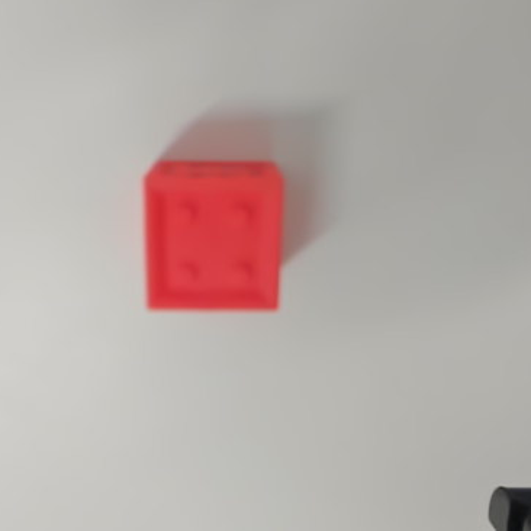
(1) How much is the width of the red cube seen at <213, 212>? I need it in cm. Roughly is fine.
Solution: 5 cm
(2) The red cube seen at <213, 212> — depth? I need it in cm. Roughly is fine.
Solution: 28 cm
